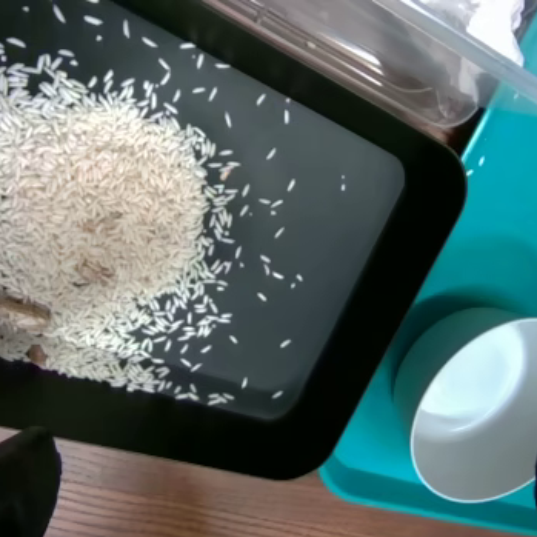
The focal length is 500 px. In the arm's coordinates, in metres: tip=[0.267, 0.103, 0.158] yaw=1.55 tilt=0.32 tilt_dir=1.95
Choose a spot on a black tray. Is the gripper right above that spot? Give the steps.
Black tray: at (368, 230)
Spot straight below the gripper: (199, 240)
Gap right in the image ~ 0.090 m
Gap up in the image ~ 0.000 m
Image right, in the arm's axes = (cos(yaw), sin(yaw)) = (cos(1.55), sin(1.55)) = (0.021, 1.000)
Image up, in the arm's axes = (-sin(yaw), cos(yaw)) = (-1.000, 0.021)
Move = gap right * image right + gap up * image up = 0.090 * (0.021, 1.000) + 0.000 * (-1.000, 0.021) = (0.002, 0.090) m
Target = tip + move = (0.267, 0.103) + (0.002, 0.090) = (0.269, 0.193) m
Distance to move = sqrt(0.002**2 + 0.090**2) = 0.090 m
Lined up (within 0.02 m)? 0.090 >= 0.02, so no
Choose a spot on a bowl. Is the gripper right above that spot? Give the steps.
Bowl: at (494, 371)
Spot straight below the gripper: (199, 240)
Gap right in the image ~ 0.184 m
Gap up in the image ~ -0.100 m
Image right, in the arm's axes = (cos(yaw), sin(yaw)) = (cos(1.55), sin(1.55)) = (0.021, 1.000)
Image up, in the arm's axes = (-sin(yaw), cos(yaw)) = (-1.000, 0.021)
Move = gap right * image right + gap up * image up = 0.184 * (0.021, 1.000) + (-0.100) * (-1.000, 0.021) = (0.104, 0.182) m
Target = tip + move = (0.267, 0.103) + (0.104, 0.182) = (0.371, 0.285) m
Distance to move = sqrt(0.104**2 + 0.182**2) = 0.210 m
Lined up (within 0.02 m)? 0.210 >= 0.02, so no
